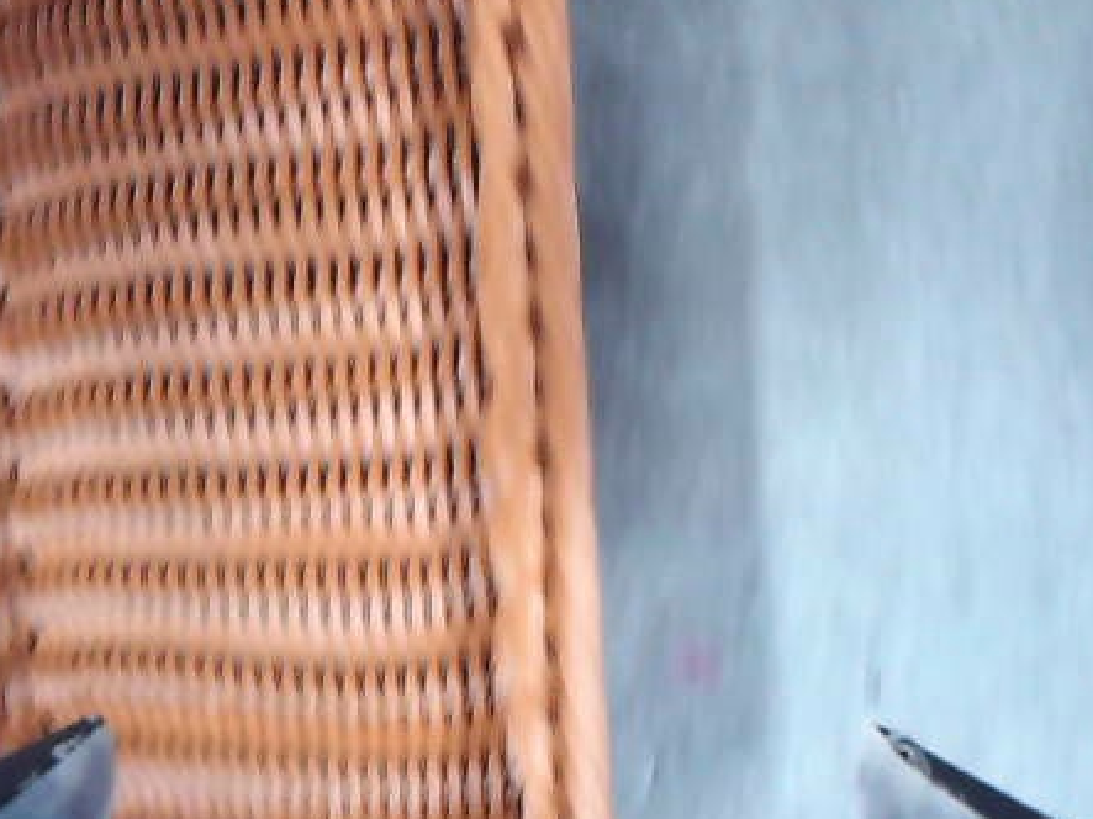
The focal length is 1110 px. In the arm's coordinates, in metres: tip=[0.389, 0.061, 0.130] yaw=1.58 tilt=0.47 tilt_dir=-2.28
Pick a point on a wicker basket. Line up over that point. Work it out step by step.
Wicker basket: at (144, 277)
Going straight down, the gripper lands at: (690, 620)
Error right in the picture ≈ -0.125 m
Error up in the picture ≈ 0.075 m
Picture right, in the arm's axes = (cos(yaw), sin(yaw)) = (cos(1.58), sin(1.58)) = (-0.009, 1.000)
Picture up, in the arm's axes = (-sin(yaw), cos(yaw)) = (-1.000, -0.009)
Move = error right × picture right + error up × picture up = -0.125 × (-0.009, 1.000) + 0.075 × (-1.000, -0.009) = (-0.074, -0.126) m
New position = tip + move = (0.389, 0.061) + (-0.074, -0.126) = (0.315, -0.065) m
Length of the move = √((-0.074)² + (-0.126)²) = 0.146 m
Lined up already (within 0.02 m)? 0.146 ≥ 0.02, so no
